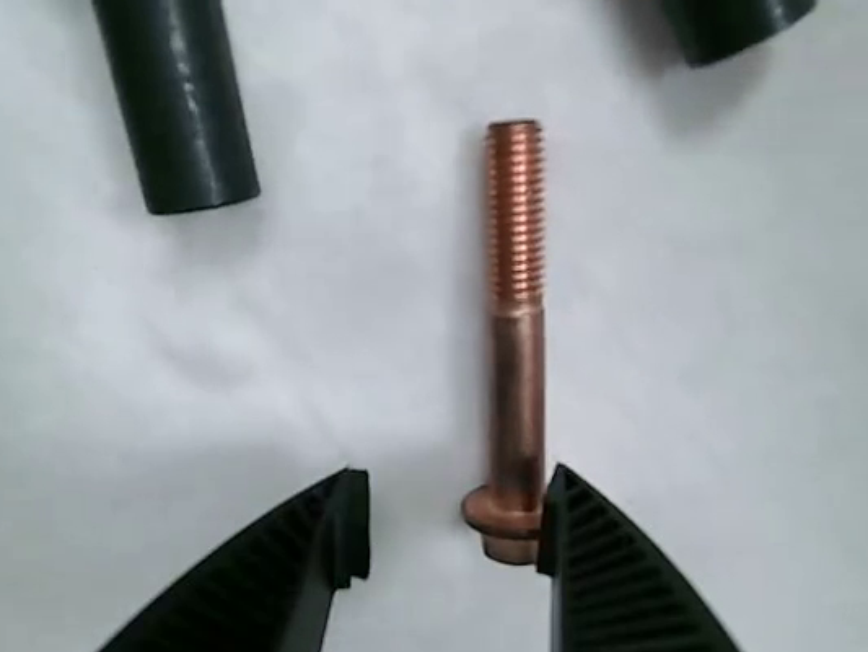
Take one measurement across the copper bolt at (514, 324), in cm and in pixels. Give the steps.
True size ≈ 8.1 cm
Edges: (499, 561), (527, 121)
Size in the image = √((527 - 499)² + (561 - 121)²) = 441 px
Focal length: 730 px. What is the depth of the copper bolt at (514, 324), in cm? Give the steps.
Depth = focal length · true size / size in the image = 730 · 8.1 / 441 = 13.4 cm
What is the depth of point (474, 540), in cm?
15.2
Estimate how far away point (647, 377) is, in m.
0.14
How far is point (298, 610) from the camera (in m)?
0.10
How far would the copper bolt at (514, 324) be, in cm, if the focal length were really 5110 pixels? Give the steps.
Depth = focal length · true size / size in the image = 5110 · 8.1 / 441 = 93.9 cm
